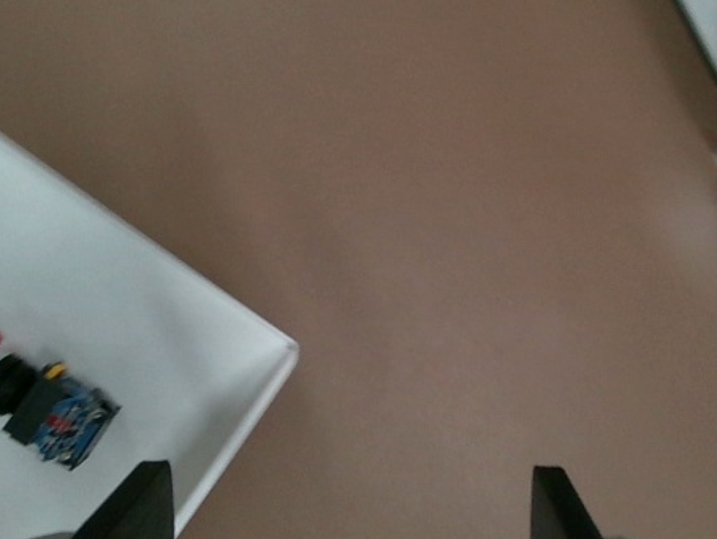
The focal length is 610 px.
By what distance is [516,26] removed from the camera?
20.91 inches

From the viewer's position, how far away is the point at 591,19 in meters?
0.537

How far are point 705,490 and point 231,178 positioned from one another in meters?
0.481

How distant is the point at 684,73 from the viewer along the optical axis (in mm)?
539

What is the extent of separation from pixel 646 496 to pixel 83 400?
1.457 ft

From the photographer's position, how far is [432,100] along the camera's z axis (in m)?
0.519

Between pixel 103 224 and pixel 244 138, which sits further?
pixel 244 138

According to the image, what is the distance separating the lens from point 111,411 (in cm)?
37.1

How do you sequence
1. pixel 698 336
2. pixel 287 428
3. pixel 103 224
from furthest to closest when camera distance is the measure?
pixel 698 336, pixel 287 428, pixel 103 224

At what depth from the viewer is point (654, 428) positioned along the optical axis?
0.512 m

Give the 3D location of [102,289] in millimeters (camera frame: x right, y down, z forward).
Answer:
(-150, 11, 370)

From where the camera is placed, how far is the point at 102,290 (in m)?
0.370

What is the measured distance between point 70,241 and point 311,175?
0.200m

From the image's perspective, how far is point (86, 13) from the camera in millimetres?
503

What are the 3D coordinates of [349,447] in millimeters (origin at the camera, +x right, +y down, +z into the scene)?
(-7, 142, 492)

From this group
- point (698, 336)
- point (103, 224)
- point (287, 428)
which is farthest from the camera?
point (698, 336)

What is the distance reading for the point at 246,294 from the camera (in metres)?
0.494

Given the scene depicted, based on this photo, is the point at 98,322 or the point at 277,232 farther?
the point at 277,232

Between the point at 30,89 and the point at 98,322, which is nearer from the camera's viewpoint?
the point at 98,322

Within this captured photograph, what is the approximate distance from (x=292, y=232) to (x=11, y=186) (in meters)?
0.202

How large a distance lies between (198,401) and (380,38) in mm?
333

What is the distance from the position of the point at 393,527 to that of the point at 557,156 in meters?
0.339

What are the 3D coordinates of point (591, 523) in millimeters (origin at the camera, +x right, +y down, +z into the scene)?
(46, 50, 119)
